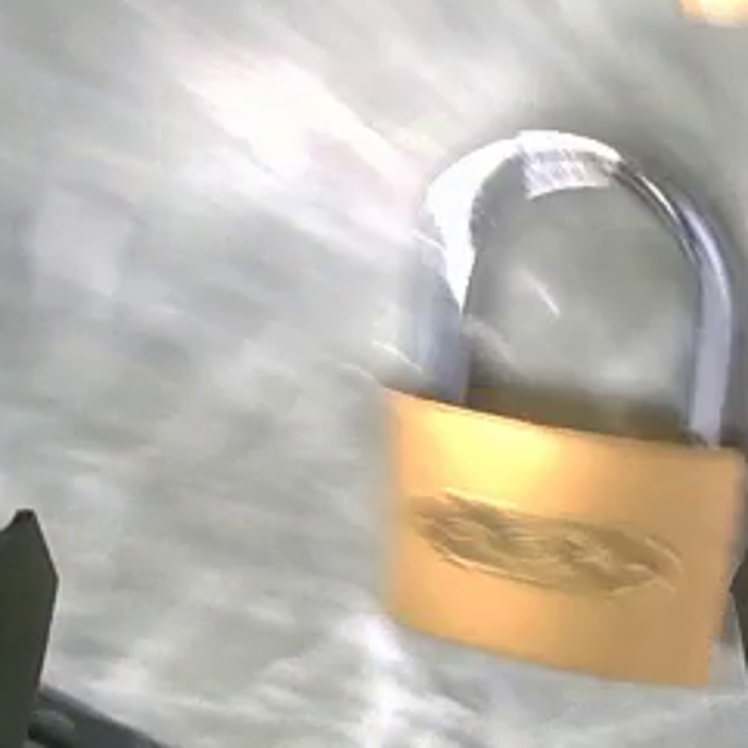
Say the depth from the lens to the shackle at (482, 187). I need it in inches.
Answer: About 8.8 inches
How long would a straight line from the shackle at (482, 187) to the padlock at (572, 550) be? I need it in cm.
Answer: About 6.9 centimeters
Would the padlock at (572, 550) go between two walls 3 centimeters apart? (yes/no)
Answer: No
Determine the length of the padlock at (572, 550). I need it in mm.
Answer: About 97 millimeters
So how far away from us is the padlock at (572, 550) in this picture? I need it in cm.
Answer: About 22.5 centimeters
